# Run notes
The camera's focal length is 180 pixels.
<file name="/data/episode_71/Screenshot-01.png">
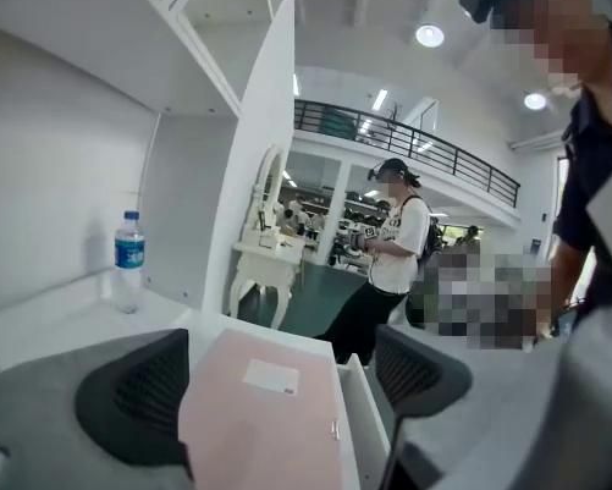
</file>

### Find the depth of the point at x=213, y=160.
Along the camera's viewing axis, the point at x=213, y=160 is 37 centimetres out.

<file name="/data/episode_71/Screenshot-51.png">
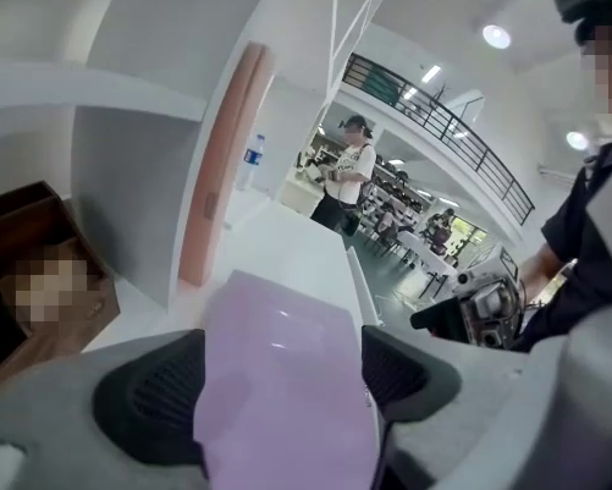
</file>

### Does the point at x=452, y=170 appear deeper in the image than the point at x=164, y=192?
Yes.

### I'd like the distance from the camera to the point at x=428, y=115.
The camera sees the point at x=428, y=115 at a depth of 350 centimetres.

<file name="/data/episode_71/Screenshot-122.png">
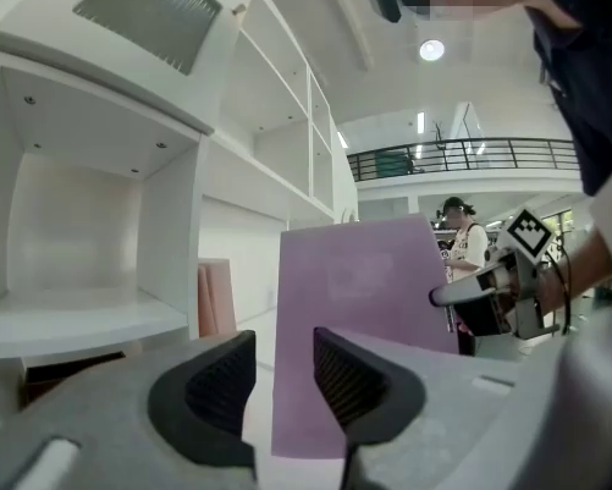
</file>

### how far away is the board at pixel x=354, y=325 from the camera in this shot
The z-distance from the camera to the board at pixel x=354, y=325 is 23 centimetres.

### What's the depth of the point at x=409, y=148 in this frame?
The point at x=409, y=148 appears at a camera distance of 412 centimetres.

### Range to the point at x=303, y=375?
The camera sees the point at x=303, y=375 at a depth of 22 centimetres.

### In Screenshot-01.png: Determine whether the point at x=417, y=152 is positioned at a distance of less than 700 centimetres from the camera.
Yes.

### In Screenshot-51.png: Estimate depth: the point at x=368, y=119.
The distance from the camera to the point at x=368, y=119 is 360 centimetres.

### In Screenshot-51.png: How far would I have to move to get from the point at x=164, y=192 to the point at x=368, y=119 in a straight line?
The point at x=368, y=119 lies at a distance from the point at x=164, y=192 of about 471 centimetres.

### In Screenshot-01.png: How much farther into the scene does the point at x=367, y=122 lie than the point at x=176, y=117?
The offset in depth of the point at x=367, y=122 relative to the point at x=176, y=117 is 356 centimetres.

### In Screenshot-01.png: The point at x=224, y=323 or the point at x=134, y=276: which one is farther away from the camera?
Seen from the camera, of the point at x=224, y=323 and the point at x=134, y=276 the further one is the point at x=224, y=323.

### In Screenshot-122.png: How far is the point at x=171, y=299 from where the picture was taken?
The distance between the lens and the point at x=171, y=299 is 21 centimetres.

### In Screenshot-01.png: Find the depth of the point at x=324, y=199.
Looking through the camera, the point at x=324, y=199 is about 416 centimetres away.

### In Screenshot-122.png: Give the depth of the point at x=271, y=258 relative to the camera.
In camera coordinates, the point at x=271, y=258 has a depth of 83 centimetres.

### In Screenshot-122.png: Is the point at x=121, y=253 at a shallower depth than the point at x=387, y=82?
Yes.

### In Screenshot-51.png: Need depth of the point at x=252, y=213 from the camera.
The depth of the point at x=252, y=213 is 59 centimetres.

